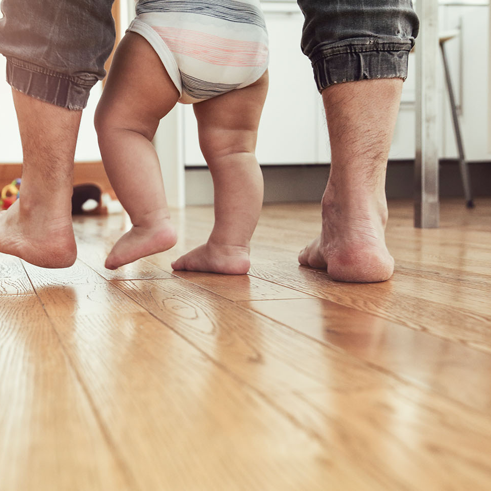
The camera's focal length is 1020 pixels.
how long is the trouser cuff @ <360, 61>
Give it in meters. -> 0.13 m.
